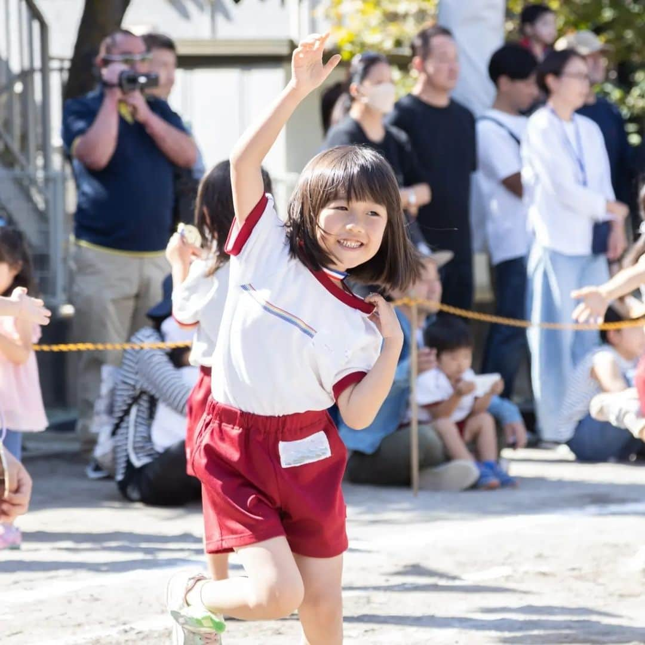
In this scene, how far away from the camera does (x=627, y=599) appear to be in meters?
9.22

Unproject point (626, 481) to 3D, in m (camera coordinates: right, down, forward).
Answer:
(1.64, 0.86, 14.13)

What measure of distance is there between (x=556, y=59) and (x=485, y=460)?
3.22 meters

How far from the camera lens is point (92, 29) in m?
18.1

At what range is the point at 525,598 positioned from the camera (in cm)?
927

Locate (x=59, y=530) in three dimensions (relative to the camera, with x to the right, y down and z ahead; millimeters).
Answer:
(-1161, 919, 11554)

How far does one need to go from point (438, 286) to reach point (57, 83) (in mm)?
7877

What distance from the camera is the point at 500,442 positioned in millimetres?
14238

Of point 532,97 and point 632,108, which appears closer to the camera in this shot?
point 532,97

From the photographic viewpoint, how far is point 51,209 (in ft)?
61.0

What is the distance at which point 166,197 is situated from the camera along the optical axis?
14909 mm

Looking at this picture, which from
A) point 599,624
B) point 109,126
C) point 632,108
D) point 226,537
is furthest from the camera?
point 632,108

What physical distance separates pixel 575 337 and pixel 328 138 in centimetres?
226

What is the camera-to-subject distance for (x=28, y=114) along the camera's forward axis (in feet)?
63.5

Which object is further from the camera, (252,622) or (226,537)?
(252,622)

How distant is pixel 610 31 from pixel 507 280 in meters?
14.6

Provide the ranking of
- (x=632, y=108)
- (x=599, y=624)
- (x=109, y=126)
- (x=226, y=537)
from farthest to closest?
1. (x=632, y=108)
2. (x=109, y=126)
3. (x=599, y=624)
4. (x=226, y=537)

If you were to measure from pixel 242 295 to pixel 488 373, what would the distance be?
9780 millimetres

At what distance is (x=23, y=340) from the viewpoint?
10413 millimetres

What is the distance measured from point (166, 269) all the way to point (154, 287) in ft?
0.65

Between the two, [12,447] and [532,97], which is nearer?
[12,447]

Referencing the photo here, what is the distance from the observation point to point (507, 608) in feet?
29.6

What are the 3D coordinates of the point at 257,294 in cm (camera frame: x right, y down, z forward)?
(-17, -8, 693)
